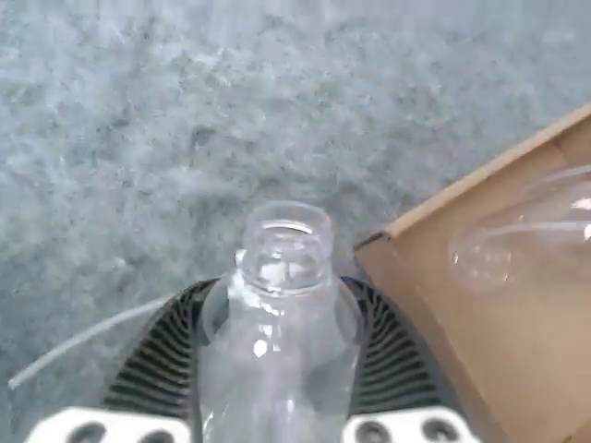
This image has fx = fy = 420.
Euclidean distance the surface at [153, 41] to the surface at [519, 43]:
29.8 cm
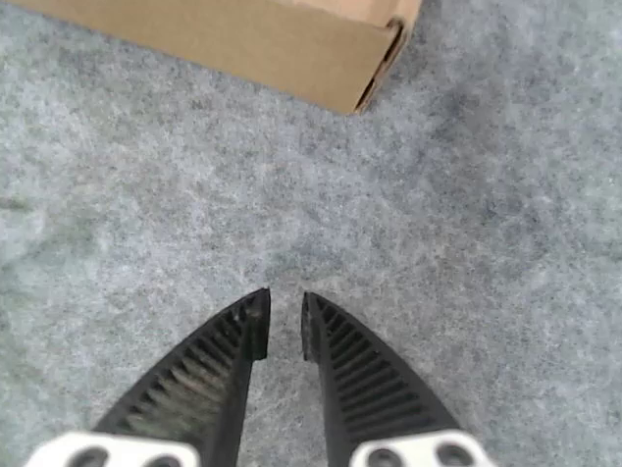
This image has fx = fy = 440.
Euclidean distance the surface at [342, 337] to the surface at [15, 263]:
11.8 cm
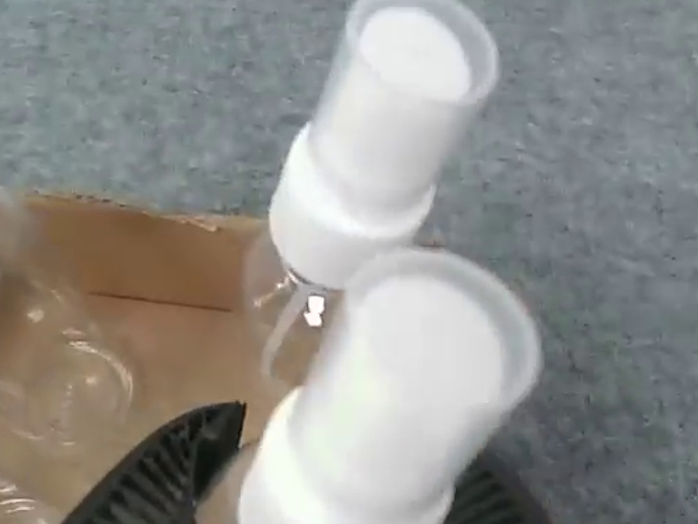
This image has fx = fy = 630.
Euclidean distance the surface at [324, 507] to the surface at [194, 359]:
19.1 cm
